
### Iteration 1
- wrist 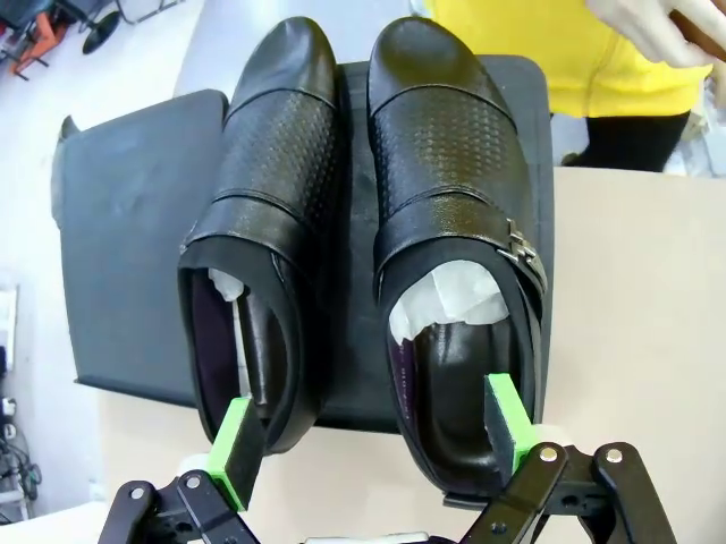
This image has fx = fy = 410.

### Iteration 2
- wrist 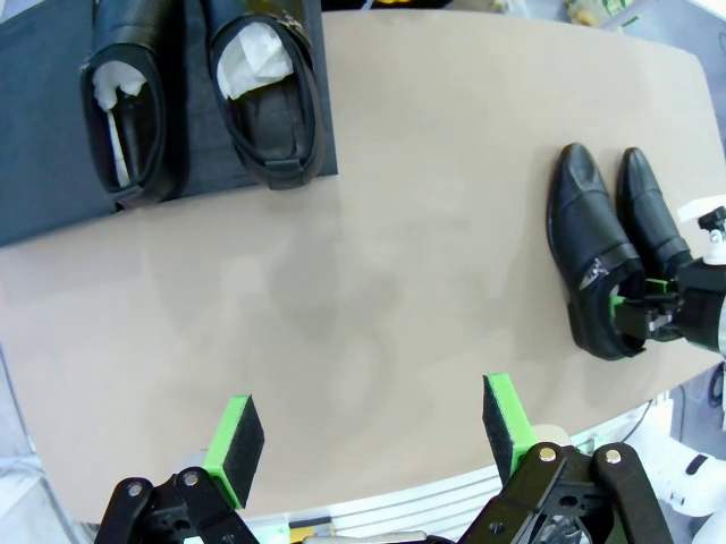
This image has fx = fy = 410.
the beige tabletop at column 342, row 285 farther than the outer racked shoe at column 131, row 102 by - 15.7 centimeters
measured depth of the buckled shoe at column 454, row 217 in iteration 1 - 16.1 centimeters
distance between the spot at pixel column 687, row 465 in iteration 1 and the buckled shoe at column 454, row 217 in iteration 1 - 33.3 centimeters
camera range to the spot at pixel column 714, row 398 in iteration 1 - 26.3 centimeters
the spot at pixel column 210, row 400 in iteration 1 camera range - 22.6 centimeters
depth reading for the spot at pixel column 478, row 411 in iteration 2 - 48.9 centimeters
